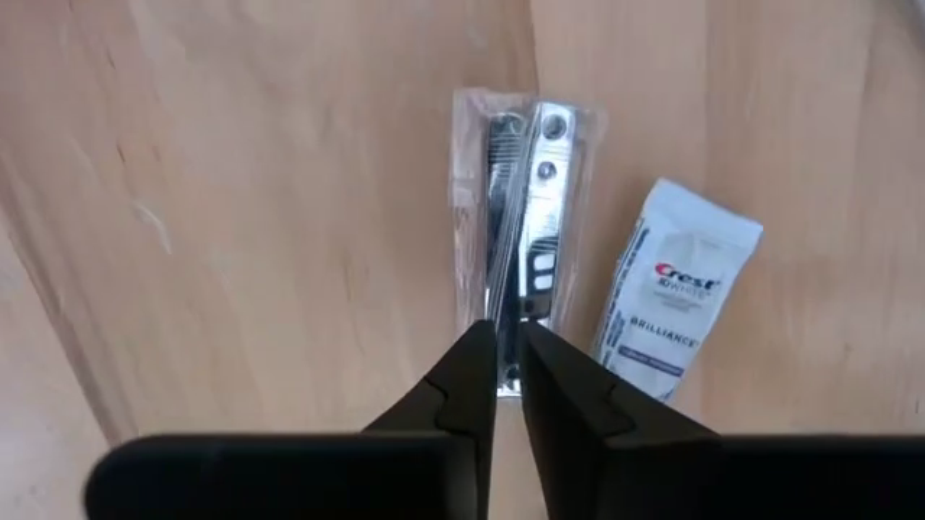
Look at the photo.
Query: How should the TCP move, along its own three axes, to reach the tube near (675,289)?
Result: Move the gripper 47 mm right, 5 mm up and 22 mm forward.
Query: Where do I need to move, side to side and up and down, to be pointing at the packet near (523,217)?
Result: 5 mm right and 25 mm up to line up with the packet near (523,217).
Query: Forward distance along the gripper's pointing direction, fingertips to the packet near (523,217)?
Result: Estimated 25 mm.
